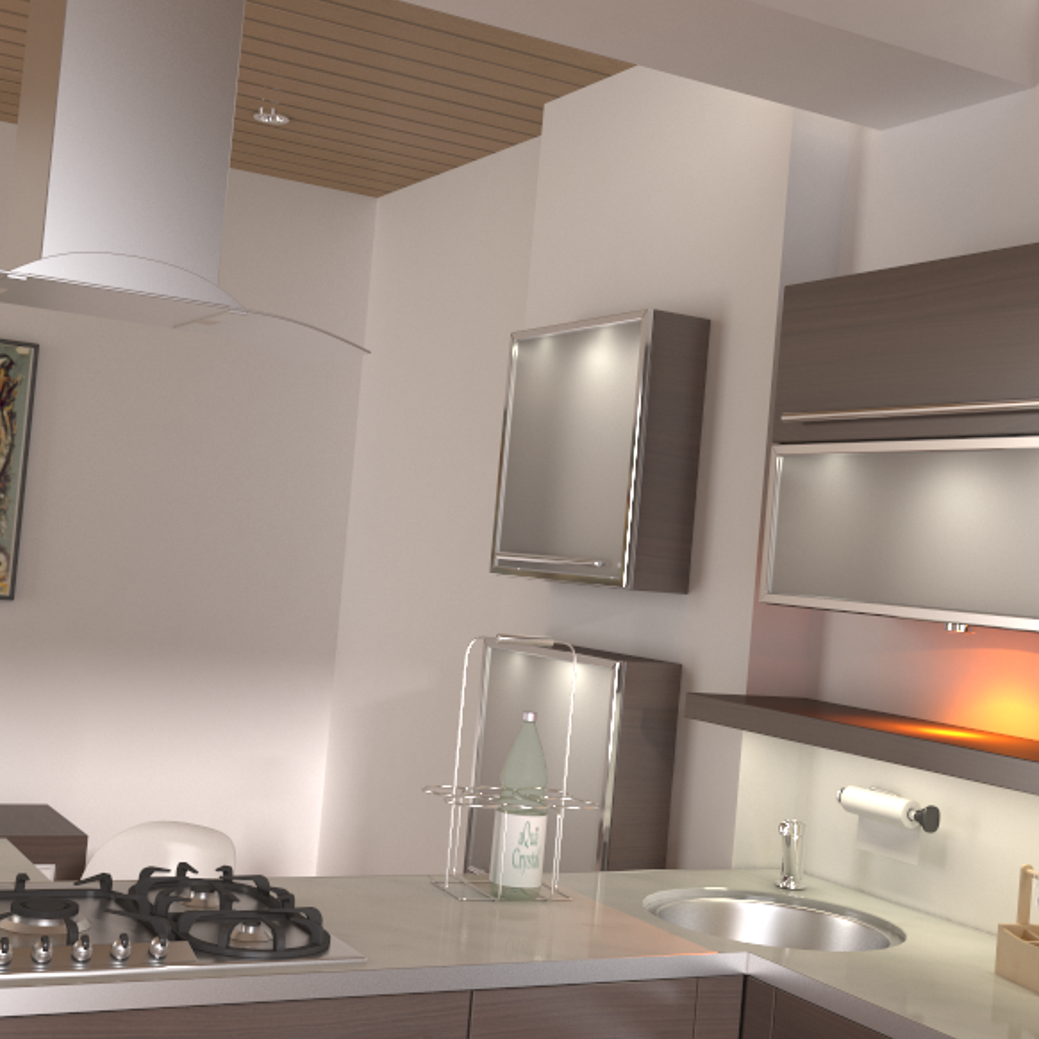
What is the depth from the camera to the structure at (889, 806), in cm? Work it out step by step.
Edges: (837, 795), (940, 821)
Real size across the view ≈ 19.7 cm
Apparent size = √((940 - 837)² + (821 - 795)²) = 106 px
Focal length ≈ 1580 px
Depth = focal length · real size / apparent size = 1580 · 19.7 / 106 = 293.6 cm
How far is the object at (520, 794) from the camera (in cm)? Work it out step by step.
Edges: (532, 711), (514, 898)
Real size across the view ≈ 32.7 cm
Apparent size = √((532 - 514)² + (898 - 711)²) = 188 px
Depth = focal length · real size / apparent size = 1580 · 32.7 / 188 = 274.8 cm
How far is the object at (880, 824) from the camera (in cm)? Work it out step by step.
Edges: (839, 805), (922, 830)
Real size across the view ≈ 16.2 cm
Apparent size = √((922 - 839)² + (830 - 805)²) = 87 px
Depth = focal length · real size / apparent size = 1580 · 16.2 / 87 = 294.2 cm
